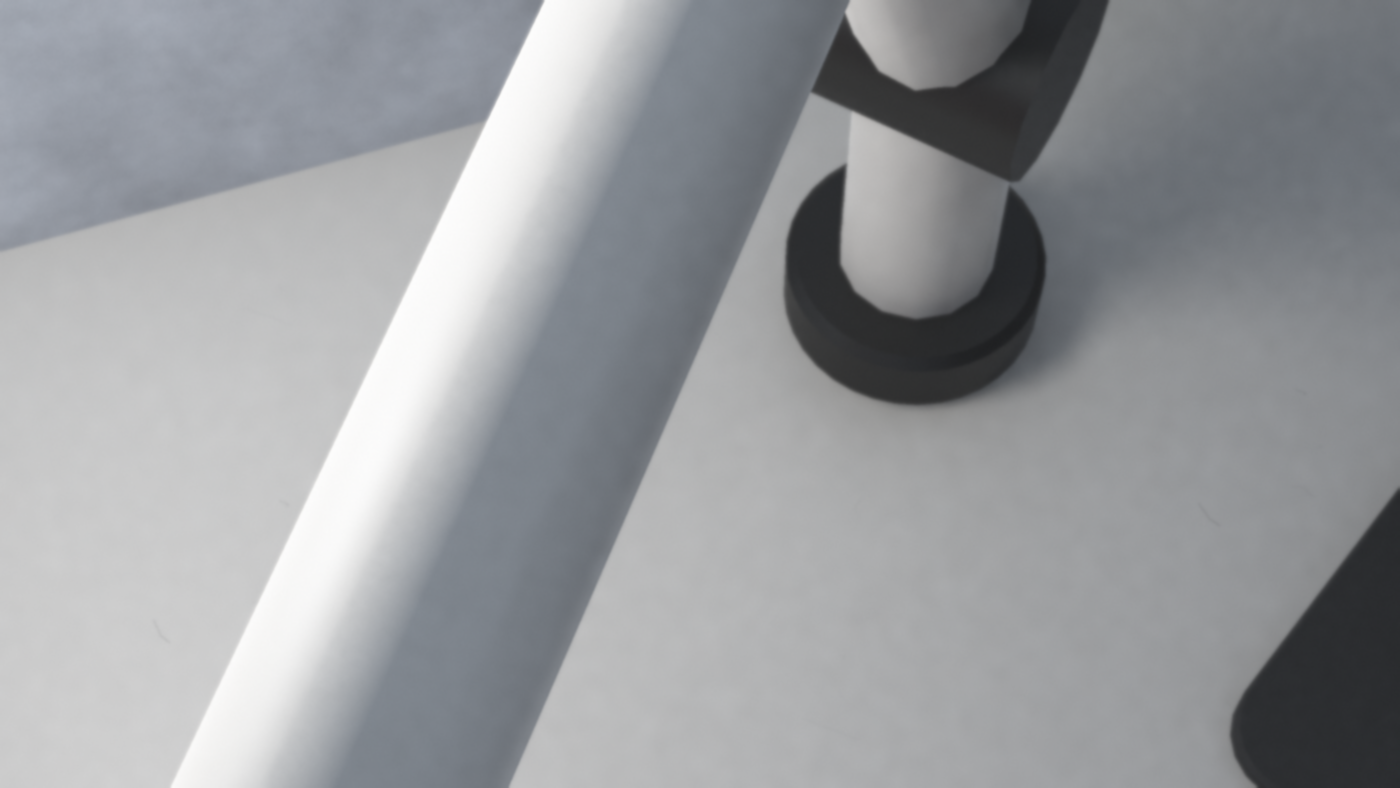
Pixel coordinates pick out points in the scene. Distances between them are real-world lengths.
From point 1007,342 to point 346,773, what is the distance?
0.504 metres

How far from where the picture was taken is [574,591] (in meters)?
0.446

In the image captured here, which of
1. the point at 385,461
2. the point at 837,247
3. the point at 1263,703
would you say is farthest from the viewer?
the point at 837,247

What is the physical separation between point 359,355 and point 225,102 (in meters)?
0.110

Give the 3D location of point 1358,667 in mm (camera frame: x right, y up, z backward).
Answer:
(237, -99, -841)

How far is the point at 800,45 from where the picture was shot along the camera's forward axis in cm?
47.4

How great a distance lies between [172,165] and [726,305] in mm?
227

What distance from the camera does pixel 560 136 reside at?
45.4cm

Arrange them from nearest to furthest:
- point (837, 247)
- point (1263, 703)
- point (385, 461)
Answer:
point (385, 461), point (1263, 703), point (837, 247)

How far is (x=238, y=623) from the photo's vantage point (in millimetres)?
864

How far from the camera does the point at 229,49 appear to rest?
0.876 metres

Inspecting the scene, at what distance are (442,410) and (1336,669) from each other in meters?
0.499

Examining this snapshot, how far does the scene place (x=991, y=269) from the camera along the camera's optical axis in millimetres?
890

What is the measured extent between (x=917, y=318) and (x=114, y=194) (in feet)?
1.061

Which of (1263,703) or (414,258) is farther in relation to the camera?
(414,258)

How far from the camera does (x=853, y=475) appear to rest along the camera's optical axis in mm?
890

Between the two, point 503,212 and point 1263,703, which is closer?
point 503,212

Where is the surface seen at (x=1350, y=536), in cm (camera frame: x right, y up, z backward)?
(24.4, -5.3, -87.6)

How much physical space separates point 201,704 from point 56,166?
0.219 meters

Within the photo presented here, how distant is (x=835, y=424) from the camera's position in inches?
35.44

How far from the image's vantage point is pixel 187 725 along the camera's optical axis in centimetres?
84.5

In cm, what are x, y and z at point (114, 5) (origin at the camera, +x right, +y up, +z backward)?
(-20.9, 13.9, -83.5)

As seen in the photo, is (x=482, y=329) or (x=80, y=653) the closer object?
(x=482, y=329)
